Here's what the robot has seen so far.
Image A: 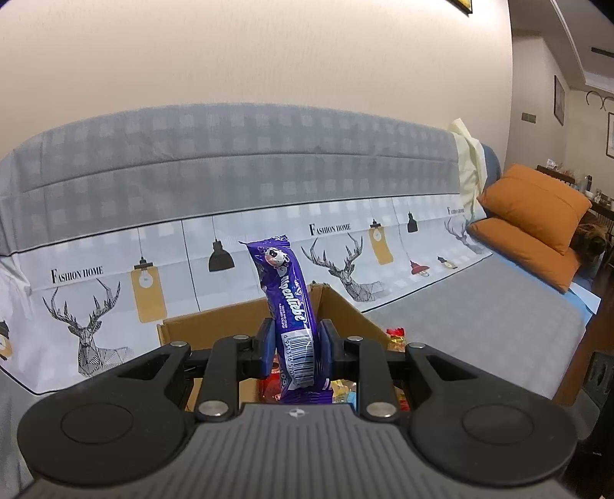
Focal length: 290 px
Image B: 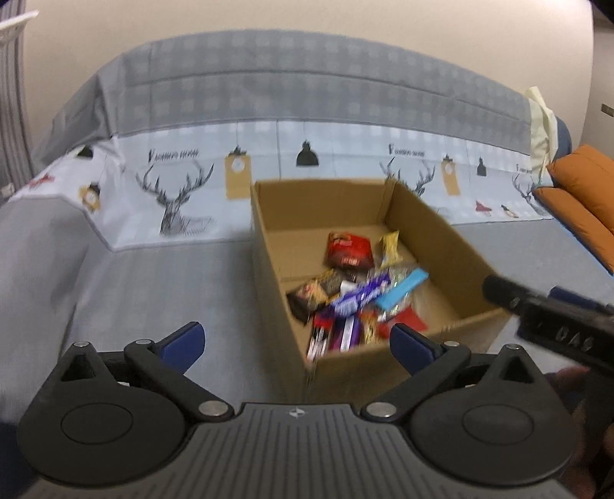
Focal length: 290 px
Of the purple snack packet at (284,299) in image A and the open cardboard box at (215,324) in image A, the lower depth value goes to the purple snack packet.
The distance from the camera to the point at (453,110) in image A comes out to 1070 millimeters.
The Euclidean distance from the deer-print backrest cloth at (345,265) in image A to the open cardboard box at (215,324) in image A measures 422 millimeters.
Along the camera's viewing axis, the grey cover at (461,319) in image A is 607 millimeters out.
